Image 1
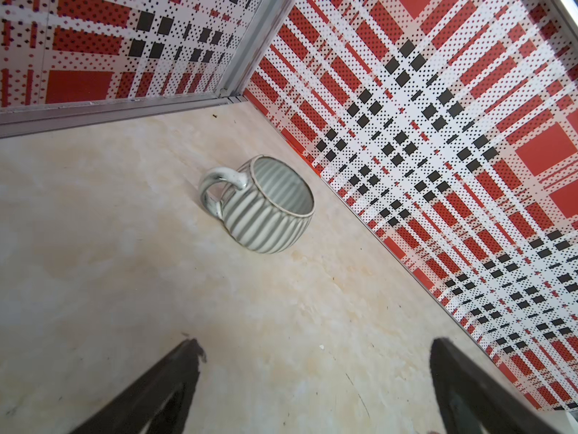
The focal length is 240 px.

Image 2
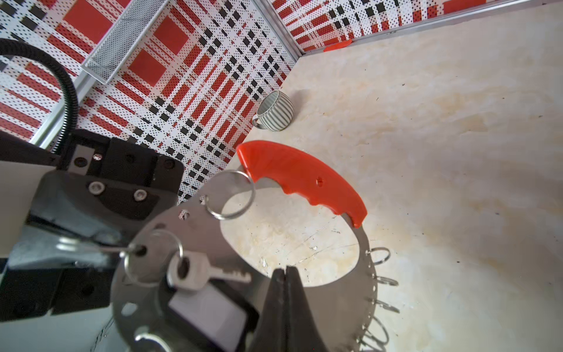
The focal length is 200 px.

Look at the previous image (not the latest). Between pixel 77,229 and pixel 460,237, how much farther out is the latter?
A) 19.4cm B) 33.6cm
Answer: B
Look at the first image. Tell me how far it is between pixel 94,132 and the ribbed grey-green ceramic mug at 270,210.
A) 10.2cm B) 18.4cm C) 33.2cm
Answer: B
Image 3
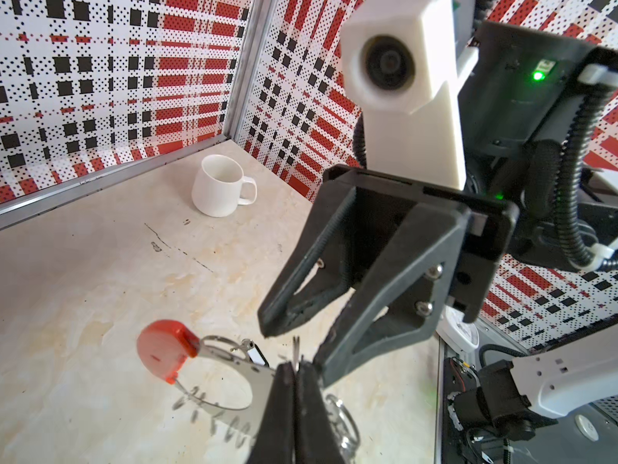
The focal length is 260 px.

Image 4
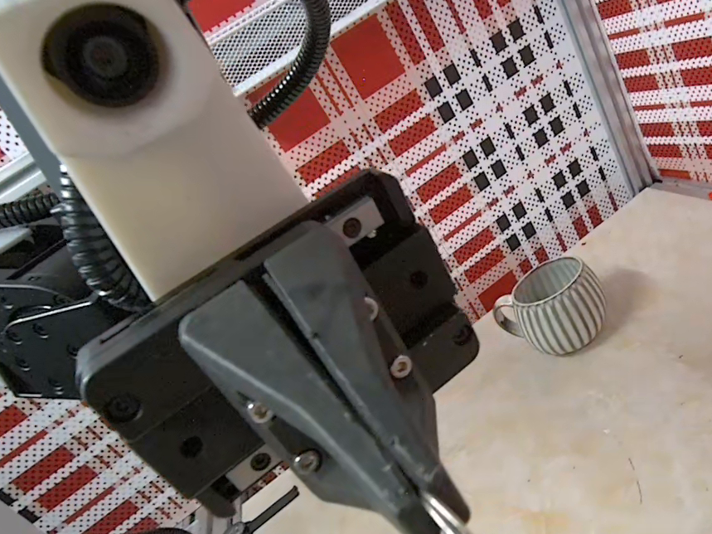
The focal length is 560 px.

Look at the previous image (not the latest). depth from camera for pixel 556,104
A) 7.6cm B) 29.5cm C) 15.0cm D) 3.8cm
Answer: C
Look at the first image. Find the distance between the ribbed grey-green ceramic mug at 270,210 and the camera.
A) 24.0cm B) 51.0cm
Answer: A
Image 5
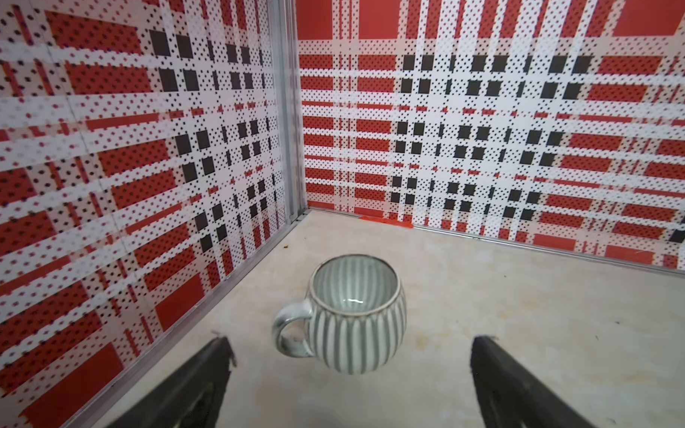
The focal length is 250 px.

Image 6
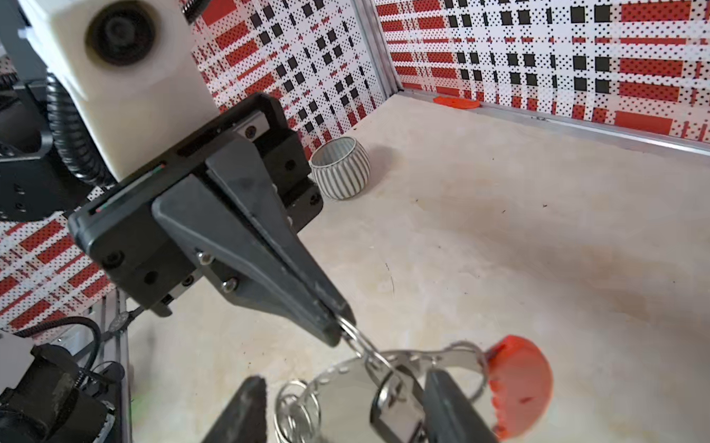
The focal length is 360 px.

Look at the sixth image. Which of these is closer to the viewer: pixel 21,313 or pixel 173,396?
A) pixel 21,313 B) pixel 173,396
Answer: B
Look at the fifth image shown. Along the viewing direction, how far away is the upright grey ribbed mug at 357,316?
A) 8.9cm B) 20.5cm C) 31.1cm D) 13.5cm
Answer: B
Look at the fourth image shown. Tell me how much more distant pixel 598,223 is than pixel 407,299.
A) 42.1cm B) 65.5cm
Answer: B
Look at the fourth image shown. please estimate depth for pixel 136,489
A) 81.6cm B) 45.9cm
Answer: A
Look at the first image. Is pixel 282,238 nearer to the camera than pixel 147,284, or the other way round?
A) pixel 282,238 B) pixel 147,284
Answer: B
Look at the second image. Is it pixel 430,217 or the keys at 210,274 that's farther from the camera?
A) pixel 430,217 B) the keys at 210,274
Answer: A
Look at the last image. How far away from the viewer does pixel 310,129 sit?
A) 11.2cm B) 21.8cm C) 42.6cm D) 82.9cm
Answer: D
